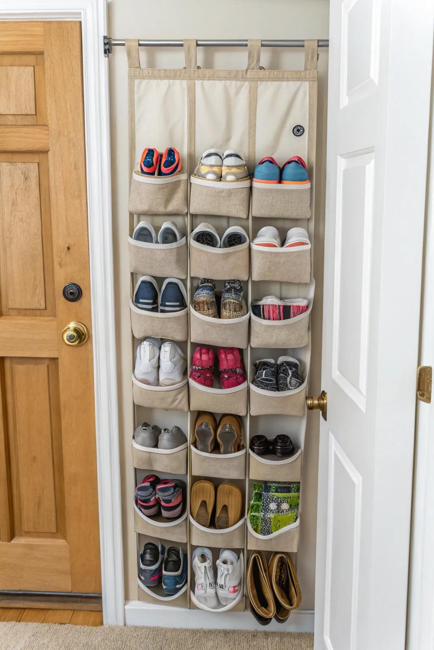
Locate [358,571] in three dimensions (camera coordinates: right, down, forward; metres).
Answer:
(0.26, 0.46, 1.02)

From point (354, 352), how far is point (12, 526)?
5.11ft

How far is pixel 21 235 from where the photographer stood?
1.85m

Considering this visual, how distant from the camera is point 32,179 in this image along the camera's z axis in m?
1.81

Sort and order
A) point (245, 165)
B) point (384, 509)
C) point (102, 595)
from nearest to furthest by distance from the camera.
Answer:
point (384, 509)
point (245, 165)
point (102, 595)

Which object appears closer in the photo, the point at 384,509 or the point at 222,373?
the point at 384,509

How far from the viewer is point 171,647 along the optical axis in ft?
6.06

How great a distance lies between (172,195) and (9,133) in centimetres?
59

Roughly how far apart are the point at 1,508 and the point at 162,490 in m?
0.65

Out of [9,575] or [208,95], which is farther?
[9,575]

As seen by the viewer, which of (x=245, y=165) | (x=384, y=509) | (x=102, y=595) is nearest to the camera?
(x=384, y=509)

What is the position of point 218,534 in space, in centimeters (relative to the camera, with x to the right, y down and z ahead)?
(0, 70, 182)

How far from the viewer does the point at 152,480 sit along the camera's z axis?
186cm

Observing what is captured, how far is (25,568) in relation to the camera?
2.02 meters

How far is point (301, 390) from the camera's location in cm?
172

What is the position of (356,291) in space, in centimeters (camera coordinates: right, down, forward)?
(27, -6, 105)

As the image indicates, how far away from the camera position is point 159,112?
1.68 m

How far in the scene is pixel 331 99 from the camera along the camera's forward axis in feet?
4.08

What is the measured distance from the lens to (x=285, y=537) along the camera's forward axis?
1.80 meters

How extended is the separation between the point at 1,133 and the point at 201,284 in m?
0.82

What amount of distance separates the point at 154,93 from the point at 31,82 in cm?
42

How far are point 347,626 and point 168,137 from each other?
4.59ft
